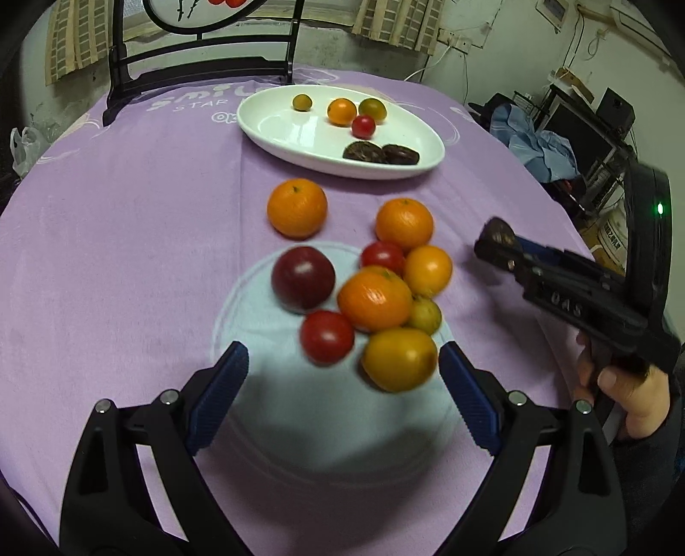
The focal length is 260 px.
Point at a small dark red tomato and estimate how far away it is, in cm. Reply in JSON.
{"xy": [326, 332], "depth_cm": 13.1}
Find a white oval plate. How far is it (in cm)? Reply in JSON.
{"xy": [305, 140], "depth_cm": 27.2}
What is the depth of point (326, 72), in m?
0.455
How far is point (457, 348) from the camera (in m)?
0.102
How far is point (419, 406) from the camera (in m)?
0.138
